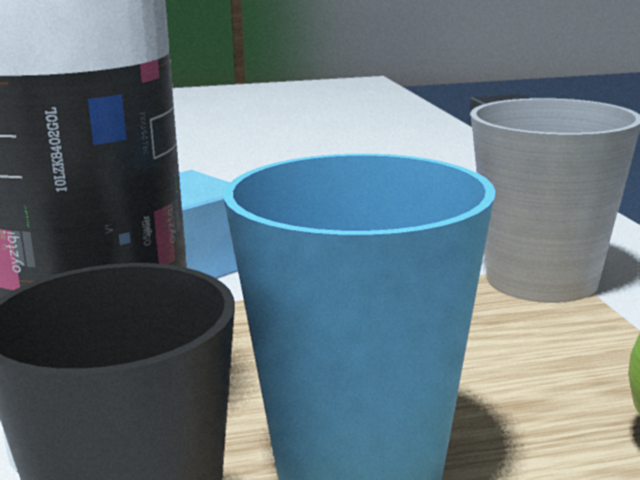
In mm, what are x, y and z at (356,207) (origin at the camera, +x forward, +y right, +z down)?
(325, 14, -12)

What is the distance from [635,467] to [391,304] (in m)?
0.132

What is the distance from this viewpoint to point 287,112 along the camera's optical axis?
2.993 feet

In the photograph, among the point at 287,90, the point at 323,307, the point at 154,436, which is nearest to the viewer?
the point at 154,436

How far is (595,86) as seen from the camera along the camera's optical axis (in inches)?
192.89

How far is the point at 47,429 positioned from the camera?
218 millimetres

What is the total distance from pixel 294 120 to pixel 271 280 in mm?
631

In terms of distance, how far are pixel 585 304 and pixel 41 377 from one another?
31.6cm

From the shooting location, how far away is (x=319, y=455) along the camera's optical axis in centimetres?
28.2

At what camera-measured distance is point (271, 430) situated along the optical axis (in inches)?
11.76

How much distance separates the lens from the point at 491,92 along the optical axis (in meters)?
4.794

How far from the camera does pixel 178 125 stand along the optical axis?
864mm

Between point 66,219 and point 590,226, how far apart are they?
0.269m

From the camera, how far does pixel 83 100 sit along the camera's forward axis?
264 mm

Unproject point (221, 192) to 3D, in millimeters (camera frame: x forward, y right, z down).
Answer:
(486, -56, -27)

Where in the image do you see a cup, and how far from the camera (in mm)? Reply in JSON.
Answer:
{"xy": [359, 306], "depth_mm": 251}

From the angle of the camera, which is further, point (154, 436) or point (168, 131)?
point (168, 131)

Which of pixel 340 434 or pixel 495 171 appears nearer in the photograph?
pixel 340 434
